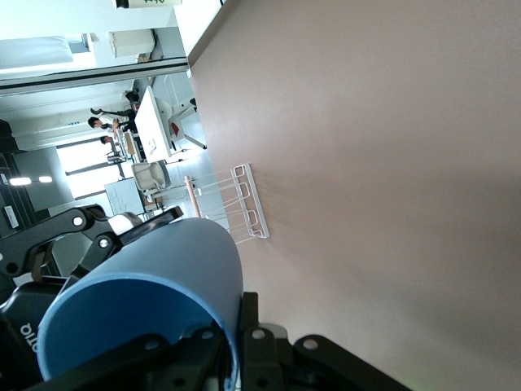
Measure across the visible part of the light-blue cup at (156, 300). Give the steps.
Physical size: about 6.8 cm
Endpoints: (59, 296), (239, 304)
Size in pixels = sqrt((239 - 59)^2 + (304 - 296)^2) = 180 px
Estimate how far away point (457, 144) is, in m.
0.361
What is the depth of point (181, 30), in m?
1.114
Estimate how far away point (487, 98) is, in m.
0.319
